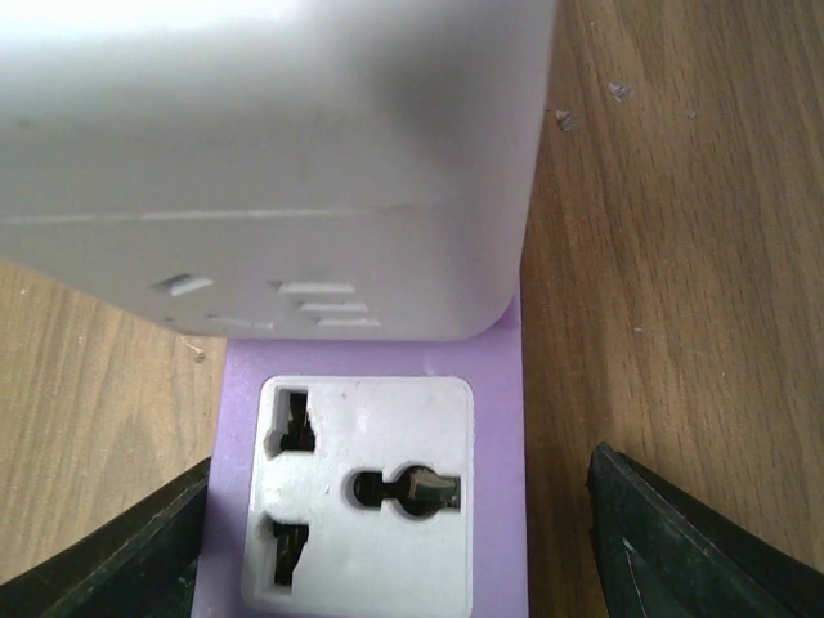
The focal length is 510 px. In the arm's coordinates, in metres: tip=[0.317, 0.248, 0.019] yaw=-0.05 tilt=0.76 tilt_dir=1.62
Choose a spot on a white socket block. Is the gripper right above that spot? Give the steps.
White socket block: pixel (384, 563)
Going straight down, the gripper lands at: (416, 484)
Offset right in the picture ≈ -0.002 m
Offset up in the picture ≈ -0.010 m
Picture right, in the arm's axes = (cos(yaw), sin(yaw)) = (cos(-0.05), sin(-0.05)) = (0.999, -0.050)
Picture up, in the arm's axes = (-sin(yaw), cos(yaw)) = (0.050, 0.999)
Move = offset right · picture right + offset up · picture up = -0.002 · (0.999, -0.050) + (-0.010) · (0.050, 0.999) = (-0.002, -0.010) m
Target = tip + move = (0.317, 0.248) + (-0.002, -0.010) = (0.315, 0.238) m
Distance to move = √((-0.002)² + (-0.010)²) = 0.010 m
Lined up (within 0.02 m)? 0.010 < 0.02, so yes
